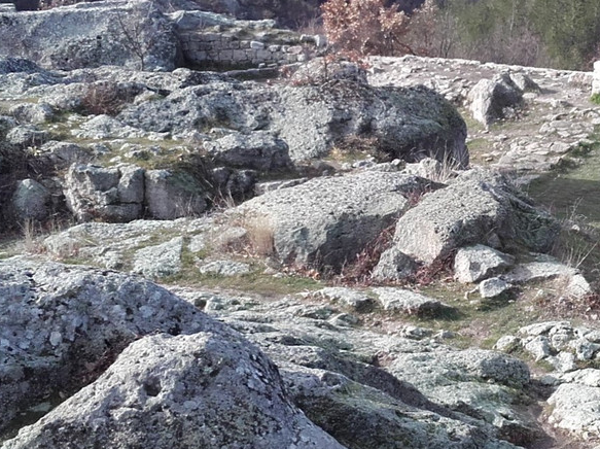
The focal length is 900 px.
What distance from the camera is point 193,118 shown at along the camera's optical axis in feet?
36.7

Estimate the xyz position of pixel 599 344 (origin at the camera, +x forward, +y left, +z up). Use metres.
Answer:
(6.03, -2.06, -0.83)

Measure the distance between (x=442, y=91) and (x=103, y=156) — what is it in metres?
9.87

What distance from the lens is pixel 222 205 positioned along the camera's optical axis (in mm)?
9366

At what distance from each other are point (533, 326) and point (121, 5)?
13.5 metres

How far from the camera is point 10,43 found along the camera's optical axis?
17.0 m

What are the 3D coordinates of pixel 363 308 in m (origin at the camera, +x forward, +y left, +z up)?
(6.78, -0.49, -0.63)

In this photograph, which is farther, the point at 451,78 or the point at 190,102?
the point at 451,78

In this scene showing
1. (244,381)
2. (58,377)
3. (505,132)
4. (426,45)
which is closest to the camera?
(244,381)

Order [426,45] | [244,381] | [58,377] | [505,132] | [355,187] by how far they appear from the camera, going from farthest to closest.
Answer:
[426,45], [505,132], [355,187], [58,377], [244,381]

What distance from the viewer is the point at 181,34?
1982cm

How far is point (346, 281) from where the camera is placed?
741 cm

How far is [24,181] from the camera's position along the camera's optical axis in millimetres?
9494

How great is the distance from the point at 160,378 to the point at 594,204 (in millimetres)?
9648

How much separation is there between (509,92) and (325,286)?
11.0m

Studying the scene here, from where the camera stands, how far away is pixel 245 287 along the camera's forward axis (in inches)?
290

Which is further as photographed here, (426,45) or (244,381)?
(426,45)

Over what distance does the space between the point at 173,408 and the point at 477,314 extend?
169 inches

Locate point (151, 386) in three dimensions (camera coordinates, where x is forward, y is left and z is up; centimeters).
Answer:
(288, 46, -51)

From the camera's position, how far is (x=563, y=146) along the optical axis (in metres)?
14.5

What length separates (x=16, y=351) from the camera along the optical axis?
134 inches

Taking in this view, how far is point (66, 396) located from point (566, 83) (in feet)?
57.0

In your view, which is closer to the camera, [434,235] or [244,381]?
[244,381]
